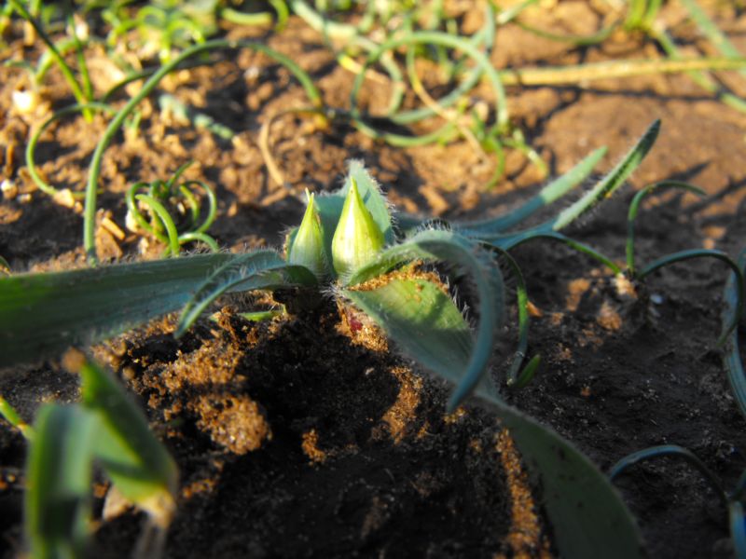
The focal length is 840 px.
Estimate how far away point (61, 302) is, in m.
0.154
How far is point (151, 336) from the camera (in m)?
0.182
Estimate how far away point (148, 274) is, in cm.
16.4
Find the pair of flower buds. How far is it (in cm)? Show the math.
Pixel: (344, 239)
Endpoints: (288, 262), (374, 221)
Apparent span = √((374 - 288)² + (262 - 221)²) = 95 px
True span ≈ 2.0 cm
Distance = focal length · true span / apparent span = 840 · 2.0 / 95 = 17.7 cm
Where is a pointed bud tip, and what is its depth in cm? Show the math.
Pixel: (355, 235)
Endpoints: (352, 271), (355, 181)
Apparent span = √((355 - 352)² + (271 - 181)²) = 90 px
True span ≈ 1.9 cm
Distance = focal length · true span / apparent span = 840 · 1.9 / 90 = 17.7 cm
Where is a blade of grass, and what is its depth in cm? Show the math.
Pixel: (145, 93)
Endpoints: (83, 214), (264, 45)
Apparent span = √((264 - 83)² + (214 - 45)²) = 248 px
True span ≈ 6.3 cm
Distance = focal length · true span / apparent span = 840 · 6.3 / 248 = 21.3 cm
